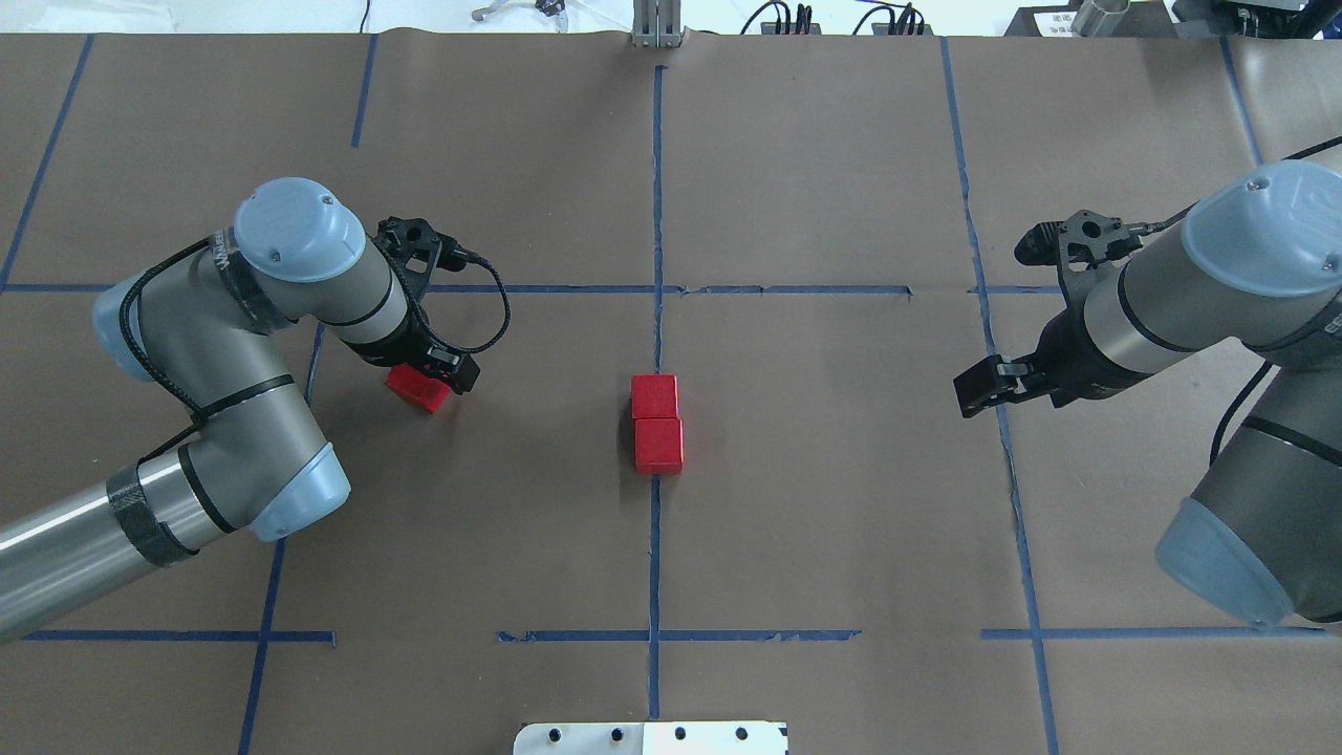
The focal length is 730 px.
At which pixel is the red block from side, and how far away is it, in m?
(658, 441), 0.779 m
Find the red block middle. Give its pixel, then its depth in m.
(653, 394), 0.794 m
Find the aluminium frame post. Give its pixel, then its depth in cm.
(656, 23), 99.2 cm
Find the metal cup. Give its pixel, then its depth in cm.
(1094, 18), 107.8 cm
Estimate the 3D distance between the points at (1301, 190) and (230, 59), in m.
1.195
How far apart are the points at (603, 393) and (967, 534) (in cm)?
43.2
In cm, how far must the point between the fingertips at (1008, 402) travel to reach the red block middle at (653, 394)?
35.2
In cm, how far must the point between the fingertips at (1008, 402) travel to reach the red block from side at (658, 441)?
34.5
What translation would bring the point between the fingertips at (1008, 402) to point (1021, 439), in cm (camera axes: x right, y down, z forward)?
7.8, 4.7, 13.8
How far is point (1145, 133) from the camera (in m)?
0.985
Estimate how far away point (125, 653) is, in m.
0.743
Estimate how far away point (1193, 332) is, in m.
0.455
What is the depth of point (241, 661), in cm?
74.1
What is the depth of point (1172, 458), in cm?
82.5
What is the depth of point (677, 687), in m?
0.738
